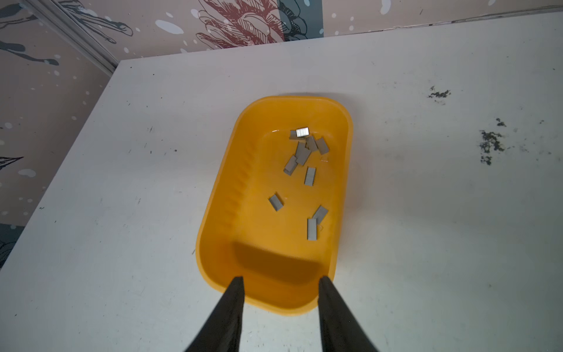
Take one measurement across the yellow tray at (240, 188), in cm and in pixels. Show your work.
Actual size ≈ 24.6 cm
Edge pixels: (259, 307), (287, 96)
Apparent size = √((287 - 259)² + (307 - 96)²) = 213 px
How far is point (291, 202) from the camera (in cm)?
29.1
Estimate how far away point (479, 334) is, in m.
0.198
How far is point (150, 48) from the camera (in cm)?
53.9
